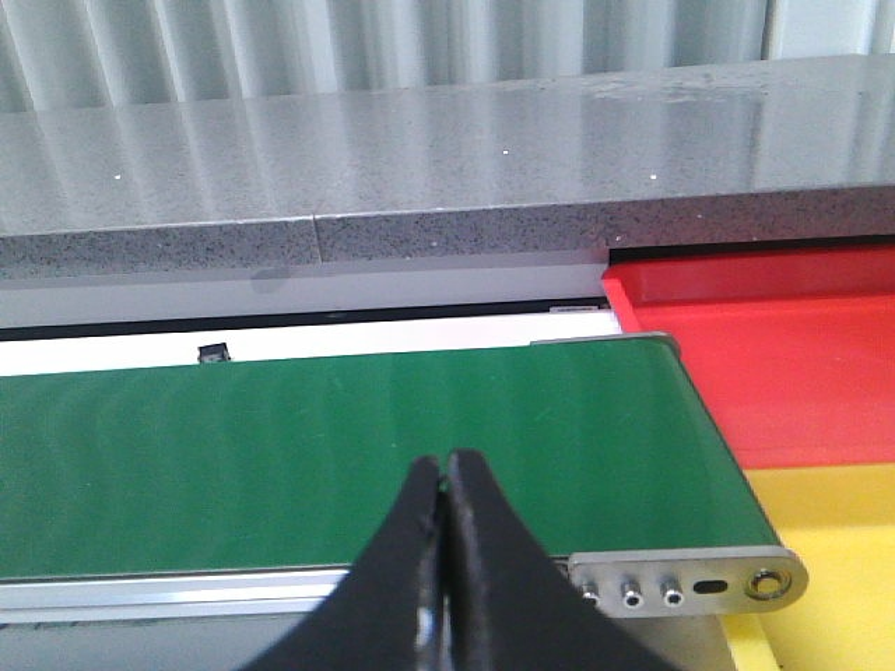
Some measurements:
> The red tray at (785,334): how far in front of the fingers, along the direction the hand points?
The red tray at (785,334) is 14.3 in ahead.
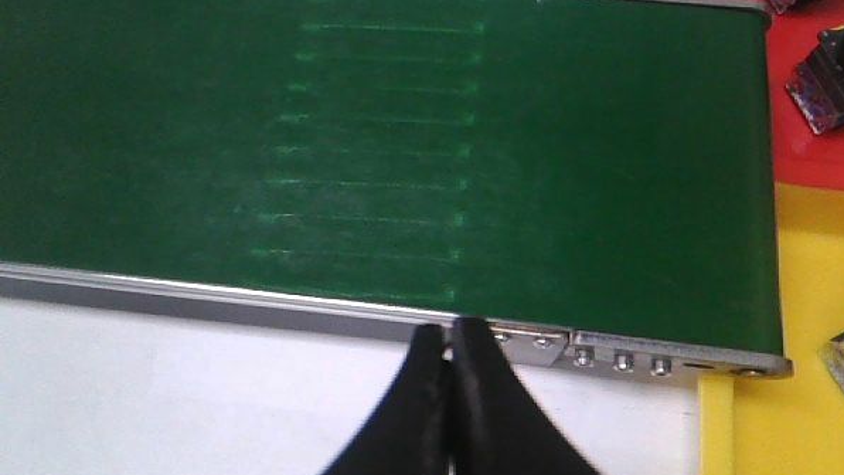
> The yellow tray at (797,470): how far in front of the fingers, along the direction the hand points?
The yellow tray at (797,470) is 5.5 in ahead.
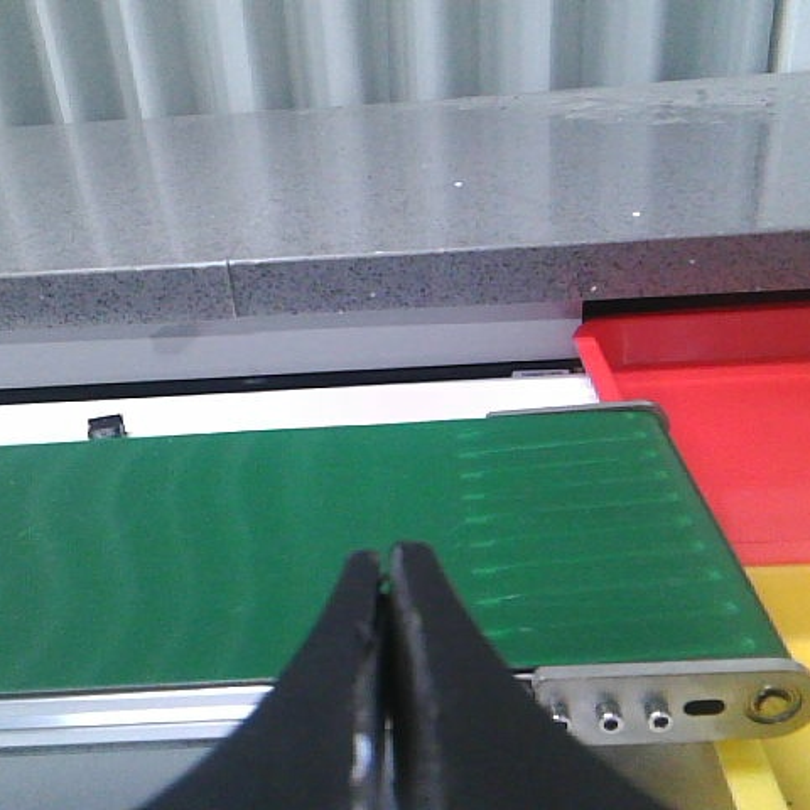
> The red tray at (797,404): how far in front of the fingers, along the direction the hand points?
The red tray at (797,404) is 14.3 in ahead.
